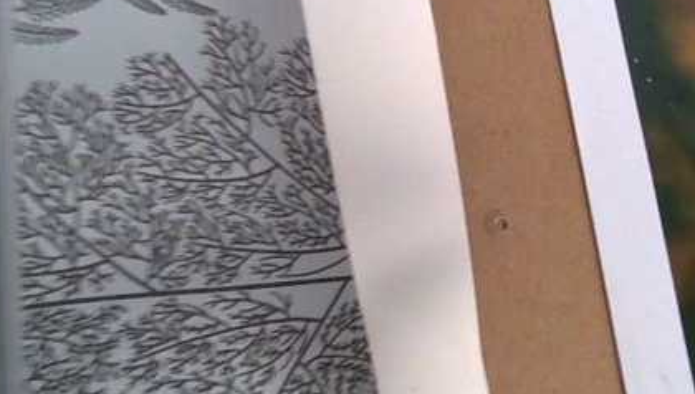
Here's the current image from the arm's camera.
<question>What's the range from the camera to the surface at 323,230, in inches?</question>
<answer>5.5 inches or so.</answer>
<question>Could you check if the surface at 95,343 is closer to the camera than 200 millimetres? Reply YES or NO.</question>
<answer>YES.</answer>
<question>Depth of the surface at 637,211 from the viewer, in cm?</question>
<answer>Close to 14.8 centimetres.</answer>
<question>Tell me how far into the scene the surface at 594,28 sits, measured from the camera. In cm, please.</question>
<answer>15.3 centimetres.</answer>
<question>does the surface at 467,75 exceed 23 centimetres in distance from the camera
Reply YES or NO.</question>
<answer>NO.</answer>
